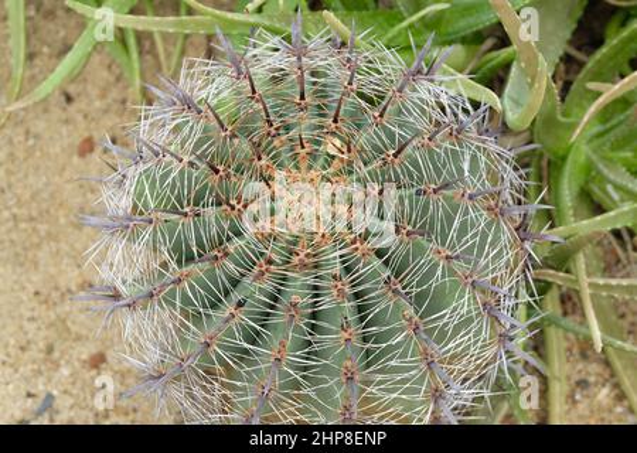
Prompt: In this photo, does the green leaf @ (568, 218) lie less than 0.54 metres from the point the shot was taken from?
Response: No

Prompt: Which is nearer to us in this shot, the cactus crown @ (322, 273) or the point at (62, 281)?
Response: The cactus crown @ (322, 273)

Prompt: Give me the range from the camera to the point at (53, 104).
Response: About 124.5 centimetres

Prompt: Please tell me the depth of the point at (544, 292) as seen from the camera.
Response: About 107.8 centimetres

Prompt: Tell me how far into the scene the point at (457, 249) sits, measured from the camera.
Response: About 86.0 centimetres

